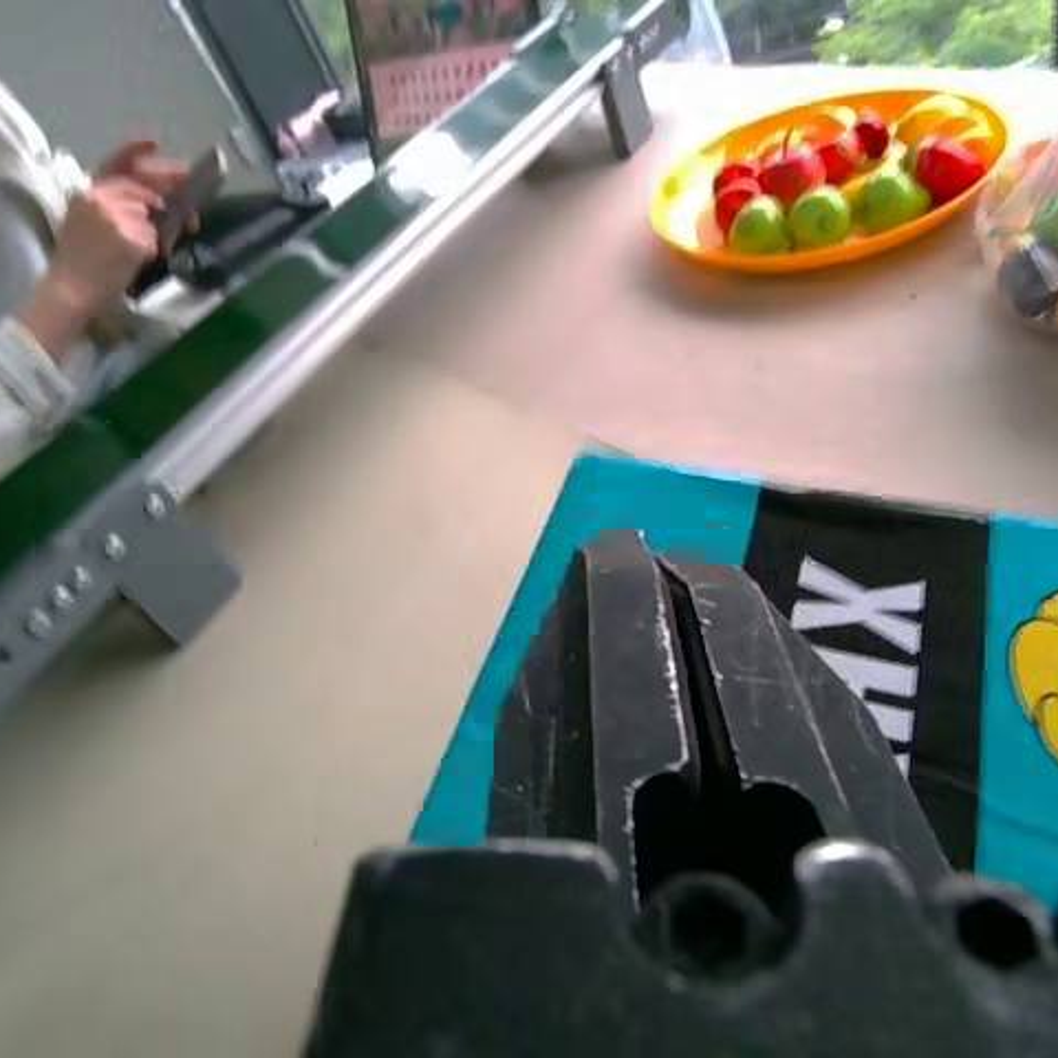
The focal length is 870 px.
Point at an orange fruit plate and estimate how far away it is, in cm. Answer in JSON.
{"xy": [679, 214], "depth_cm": 50.5}
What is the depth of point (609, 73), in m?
0.583
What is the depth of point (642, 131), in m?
0.614
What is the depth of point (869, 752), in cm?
6.6
